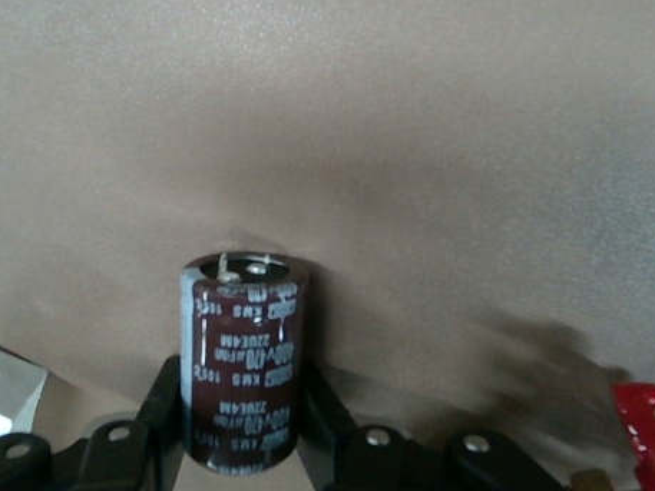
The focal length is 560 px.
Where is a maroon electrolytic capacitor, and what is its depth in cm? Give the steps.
Pixel: (242, 365)
Opposite edges: (242, 474), (245, 252)
Span in the image = sqrt((245 - 242)^2 + (474 - 252)^2) = 222 px
Real span ≈ 5.2 cm
Depth = focal length * real span / span in the image = 560 * 5.2 / 222 = 13.1 cm
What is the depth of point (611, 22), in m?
0.127
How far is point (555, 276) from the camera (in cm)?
14.0
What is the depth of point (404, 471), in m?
0.112
